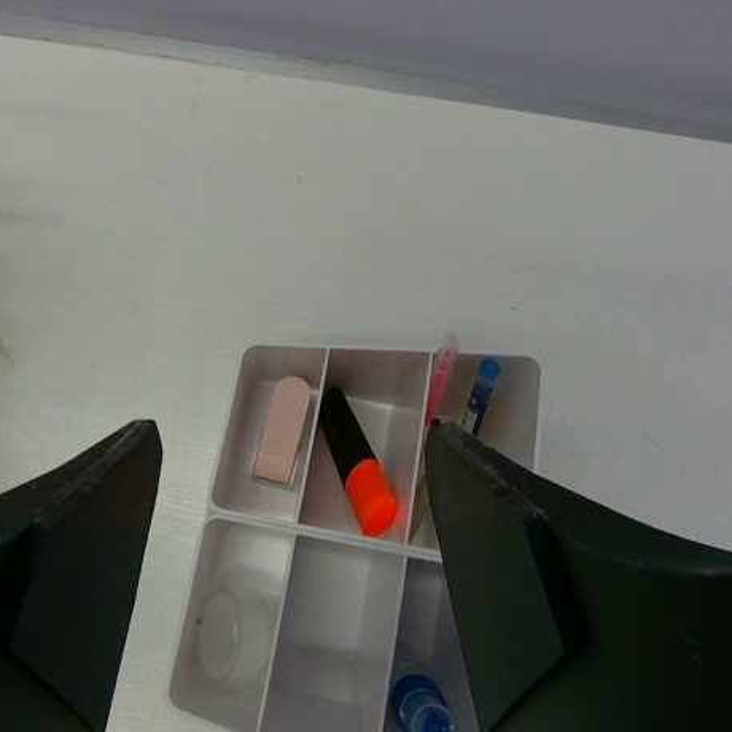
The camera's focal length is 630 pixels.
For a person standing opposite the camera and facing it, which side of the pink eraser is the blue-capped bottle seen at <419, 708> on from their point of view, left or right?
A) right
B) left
B
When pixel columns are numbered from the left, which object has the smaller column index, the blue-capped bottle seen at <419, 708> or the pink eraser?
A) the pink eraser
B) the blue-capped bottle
A
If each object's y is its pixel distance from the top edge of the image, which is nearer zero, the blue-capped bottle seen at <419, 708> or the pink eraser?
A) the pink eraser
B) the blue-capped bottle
A
